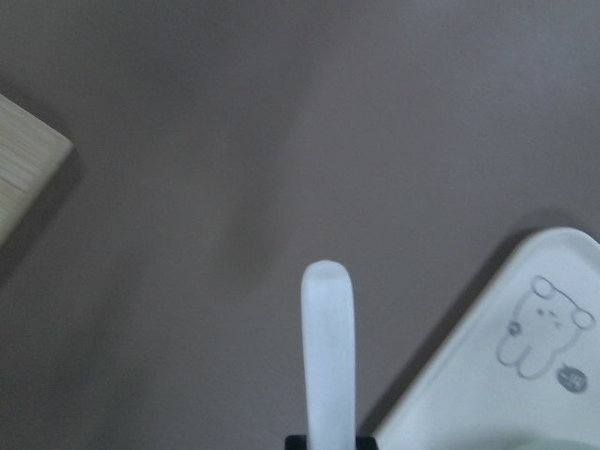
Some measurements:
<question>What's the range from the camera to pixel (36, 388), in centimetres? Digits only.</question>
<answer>25.0</answer>
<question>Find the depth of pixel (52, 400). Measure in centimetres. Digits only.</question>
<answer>25.2</answer>
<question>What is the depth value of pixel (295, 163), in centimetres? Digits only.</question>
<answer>25.9</answer>
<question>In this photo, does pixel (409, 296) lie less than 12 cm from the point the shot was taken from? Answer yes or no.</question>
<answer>No.</answer>
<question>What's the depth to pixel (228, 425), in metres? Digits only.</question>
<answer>0.268</answer>
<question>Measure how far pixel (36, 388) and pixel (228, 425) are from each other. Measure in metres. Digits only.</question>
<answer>0.113</answer>
